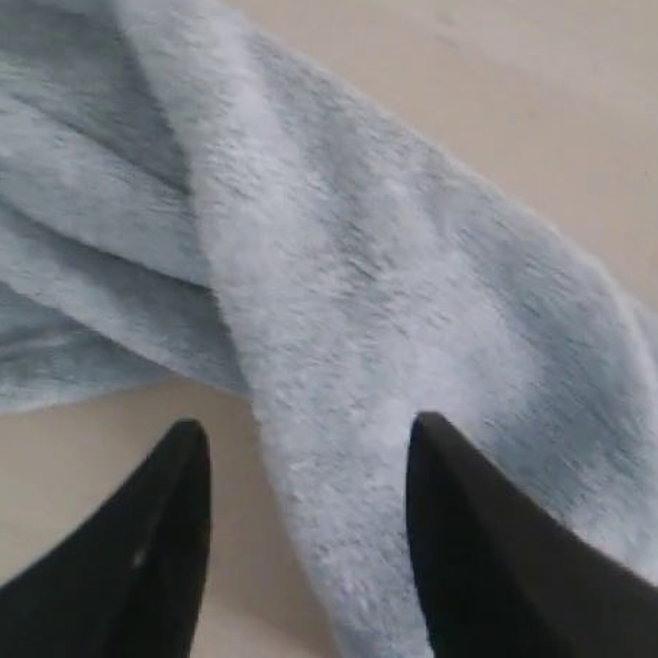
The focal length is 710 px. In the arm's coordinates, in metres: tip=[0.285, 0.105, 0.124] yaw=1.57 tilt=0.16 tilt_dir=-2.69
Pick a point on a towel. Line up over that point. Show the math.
Towel: pixel (396, 312)
Going straight down, the gripper lands at: (320, 334)
Error right in the image ~ 0.020 m
Error up in the image ~ 0.006 m
Image right, in the arm's axes = (cos(yaw), sin(yaw)) = (cos(1.57), sin(1.57)) = (0.001, 1.000)
Image up, in the arm's axes = (-sin(yaw), cos(yaw)) = (-1.000, 0.001)
Move = error right * image right + error up * image up = 0.020 * (0.001, 1.000) + 0.006 * (-1.000, 0.001) = (-0.006, 0.020) m
Goal = tip + move = (0.285, 0.105) + (-0.006, 0.020) = (0.279, 0.125) m
Length of the move = sqrt((-0.006)**2 + 0.020**2) = 0.021 m
Lined up before the move (within 0.02 m)? 0.021 >= 0.02, so no
